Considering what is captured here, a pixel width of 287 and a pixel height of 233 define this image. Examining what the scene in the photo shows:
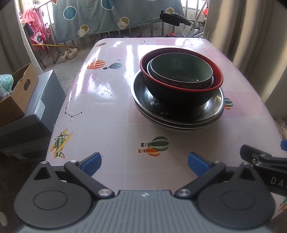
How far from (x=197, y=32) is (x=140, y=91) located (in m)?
1.08

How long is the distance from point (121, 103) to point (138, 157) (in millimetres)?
137

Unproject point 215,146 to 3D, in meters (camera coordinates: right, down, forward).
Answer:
(0.143, 0.049, 0.240)

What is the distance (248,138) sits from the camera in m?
0.24

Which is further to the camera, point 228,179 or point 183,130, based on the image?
point 183,130

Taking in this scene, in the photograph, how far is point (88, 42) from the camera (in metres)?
1.66

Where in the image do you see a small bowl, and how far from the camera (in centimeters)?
(181, 70), 25.2 centimeters

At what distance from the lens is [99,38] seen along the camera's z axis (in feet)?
5.34

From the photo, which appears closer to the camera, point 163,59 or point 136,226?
point 136,226

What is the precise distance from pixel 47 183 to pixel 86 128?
0.22 metres

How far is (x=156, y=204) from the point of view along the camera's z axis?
2.04 inches

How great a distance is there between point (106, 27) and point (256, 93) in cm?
186.9

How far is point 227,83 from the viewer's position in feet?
1.18

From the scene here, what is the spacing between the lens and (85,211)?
4.4cm

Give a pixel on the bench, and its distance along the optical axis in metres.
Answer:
[111, 114], 0.291 metres

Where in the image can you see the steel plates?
(213,109)

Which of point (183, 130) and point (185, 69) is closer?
point (183, 130)

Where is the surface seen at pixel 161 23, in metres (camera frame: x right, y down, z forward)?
(0.238, -1.369, 1.489)

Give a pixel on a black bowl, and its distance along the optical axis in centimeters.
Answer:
[175,97], 20.1 centimeters

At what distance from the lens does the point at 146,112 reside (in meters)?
0.23

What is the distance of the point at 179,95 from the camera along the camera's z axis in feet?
0.64
